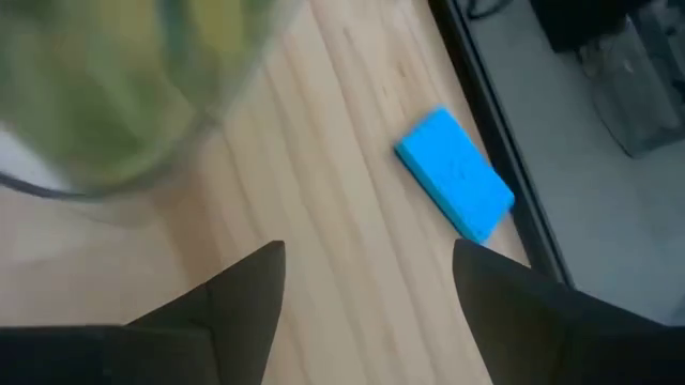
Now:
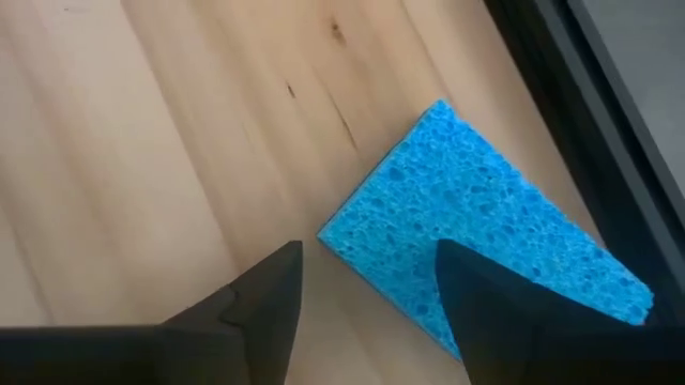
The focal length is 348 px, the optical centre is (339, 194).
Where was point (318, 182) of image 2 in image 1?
[393, 127]
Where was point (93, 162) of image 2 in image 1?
[309, 96]
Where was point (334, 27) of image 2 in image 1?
[400, 68]
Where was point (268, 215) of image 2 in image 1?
[374, 135]
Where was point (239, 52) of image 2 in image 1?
[364, 69]
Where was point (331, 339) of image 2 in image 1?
[396, 191]
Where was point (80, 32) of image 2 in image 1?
[306, 44]
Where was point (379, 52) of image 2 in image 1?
[416, 83]
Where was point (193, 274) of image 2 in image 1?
[345, 151]
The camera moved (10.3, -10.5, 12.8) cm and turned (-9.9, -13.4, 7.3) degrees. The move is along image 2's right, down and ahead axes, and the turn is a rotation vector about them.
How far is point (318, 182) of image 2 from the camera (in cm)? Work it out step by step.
Match in image 1: (393, 127)
Lens distortion: small
With the camera's turn undone = (393, 127) rotated by (9.9, 13.4, -7.3) degrees = (472, 42)
Parallax in x = 472 - 318 = 154 px
Pixels from centre = 472 - 339 = 133 px
Depth = (focal length × move right - pixels from centre × move ahead) / parallax = (348 × 10.3 - 133 × 12.8) / 154 = (3584.4 - 1702.4) / 154 = 1882 / 154 = 12.2 cm
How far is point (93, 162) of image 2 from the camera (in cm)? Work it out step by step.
Match in image 1: (309, 96)
Lens distortion: small
With the camera's turn undone = (309, 96) rotated by (9.9, 13.4, -7.3) degrees = (374, 26)
Parallax in x = 374 - 93 = 281 px
Pixels from centre = 374 - 339 = 35 px
Depth = (focal length × move right - pixels from centre × move ahead) / parallax = (348 × 10.3 - 35 × 12.8) / 281 = (3584.4 - 448) / 281 = 3136.4 / 281 = 11.2 cm
